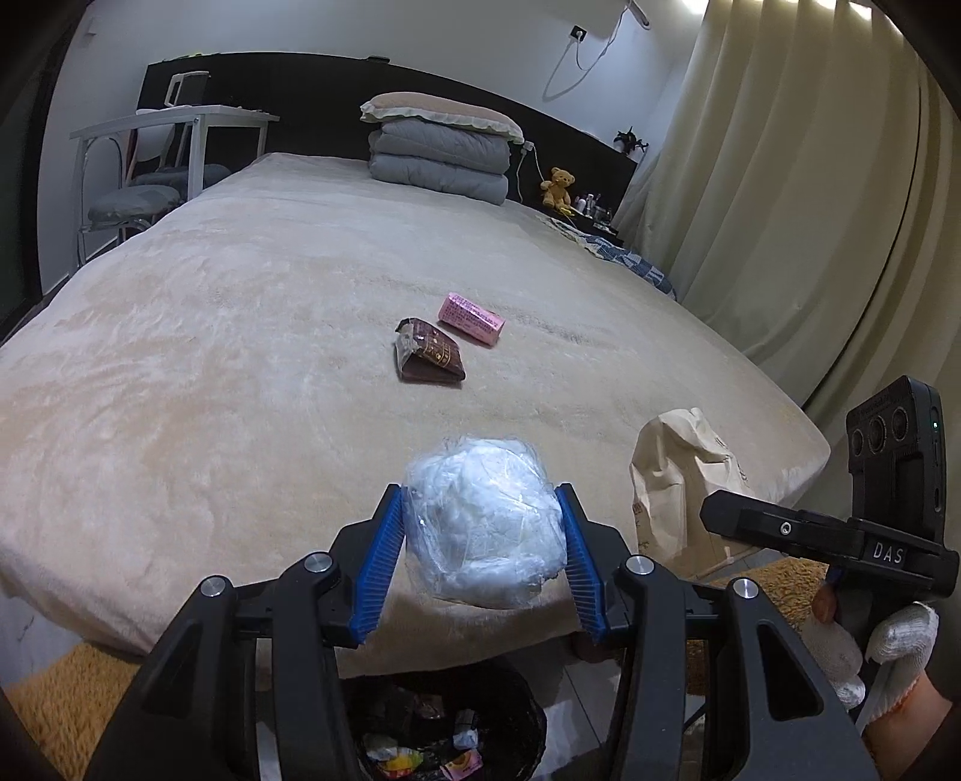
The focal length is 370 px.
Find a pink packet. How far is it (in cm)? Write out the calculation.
Pixel: (471, 318)
Edges: (442, 305), (500, 334)
Apparent span = sqrt((500 - 442)**2 + (334 - 305)**2) = 65 px
True span ~ 6.6 cm
Distance = focal length * true span / apparent span = 370 * 6.6 / 65 = 37.6 cm
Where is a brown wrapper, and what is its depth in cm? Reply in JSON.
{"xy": [429, 361], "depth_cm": 29.3}
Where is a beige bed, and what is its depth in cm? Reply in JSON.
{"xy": [241, 361], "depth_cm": 23.4}
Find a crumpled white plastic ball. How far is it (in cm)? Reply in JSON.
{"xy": [485, 519], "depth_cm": 9.1}
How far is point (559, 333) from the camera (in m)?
0.455
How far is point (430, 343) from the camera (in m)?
0.294
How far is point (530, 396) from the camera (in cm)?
33.4
